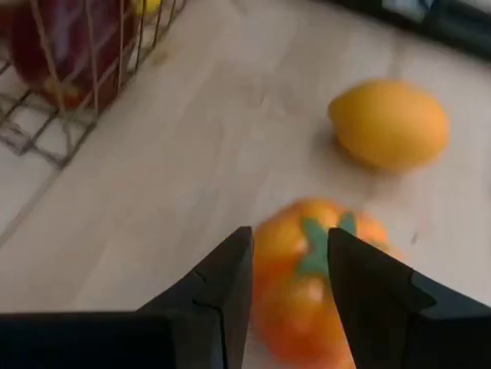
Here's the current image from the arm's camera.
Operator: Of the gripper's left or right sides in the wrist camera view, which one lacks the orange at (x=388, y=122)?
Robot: left
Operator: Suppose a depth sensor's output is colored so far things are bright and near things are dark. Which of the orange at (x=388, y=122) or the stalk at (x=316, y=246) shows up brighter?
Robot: the orange
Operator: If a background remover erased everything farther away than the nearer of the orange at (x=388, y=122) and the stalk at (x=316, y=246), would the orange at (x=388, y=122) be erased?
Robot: yes
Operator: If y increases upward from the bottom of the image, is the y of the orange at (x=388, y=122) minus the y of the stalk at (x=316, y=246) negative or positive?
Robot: positive
